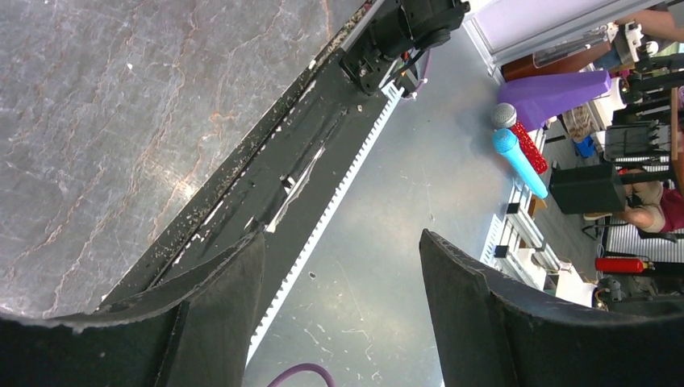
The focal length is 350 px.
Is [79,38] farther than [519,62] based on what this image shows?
No

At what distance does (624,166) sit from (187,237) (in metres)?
4.656

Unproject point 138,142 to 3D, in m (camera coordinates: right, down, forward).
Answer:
(-0.199, -0.050, 0.330)

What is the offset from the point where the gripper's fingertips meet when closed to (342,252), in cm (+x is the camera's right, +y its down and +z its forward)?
(-0.5, 5.9, 31.9)

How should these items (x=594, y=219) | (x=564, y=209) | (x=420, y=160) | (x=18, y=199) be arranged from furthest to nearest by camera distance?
(x=594, y=219) → (x=564, y=209) → (x=420, y=160) → (x=18, y=199)

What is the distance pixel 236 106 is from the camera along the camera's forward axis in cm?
39.7

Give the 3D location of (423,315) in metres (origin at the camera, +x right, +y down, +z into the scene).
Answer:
(0.122, 0.193, 0.558)

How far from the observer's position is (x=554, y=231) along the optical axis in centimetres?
295.1

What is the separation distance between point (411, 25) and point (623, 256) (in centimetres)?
420.0

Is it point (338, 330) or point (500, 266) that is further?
point (500, 266)

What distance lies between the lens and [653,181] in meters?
2.942

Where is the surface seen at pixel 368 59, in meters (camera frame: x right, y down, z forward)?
(0.031, -0.204, 0.524)

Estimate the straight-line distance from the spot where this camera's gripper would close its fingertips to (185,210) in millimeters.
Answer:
259

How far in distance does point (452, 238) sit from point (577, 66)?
19.46 inches

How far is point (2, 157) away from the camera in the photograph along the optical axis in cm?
27.0

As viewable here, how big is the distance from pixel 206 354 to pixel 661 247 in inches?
172.49

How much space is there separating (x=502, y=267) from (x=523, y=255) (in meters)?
0.076

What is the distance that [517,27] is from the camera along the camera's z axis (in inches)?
29.35

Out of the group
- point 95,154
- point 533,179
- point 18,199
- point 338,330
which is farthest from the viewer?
point 533,179

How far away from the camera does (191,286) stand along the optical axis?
87mm

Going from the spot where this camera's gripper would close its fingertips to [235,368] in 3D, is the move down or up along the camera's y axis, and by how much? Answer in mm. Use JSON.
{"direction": "down", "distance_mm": 36}

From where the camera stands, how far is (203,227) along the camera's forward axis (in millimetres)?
360

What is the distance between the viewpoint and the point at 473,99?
72.6 cm

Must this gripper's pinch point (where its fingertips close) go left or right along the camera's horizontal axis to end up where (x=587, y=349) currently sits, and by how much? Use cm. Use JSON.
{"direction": "right", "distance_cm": 3.6}

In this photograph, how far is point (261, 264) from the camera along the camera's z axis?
0.141 metres

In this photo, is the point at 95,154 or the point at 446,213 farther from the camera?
the point at 446,213

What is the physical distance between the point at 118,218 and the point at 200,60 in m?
0.184
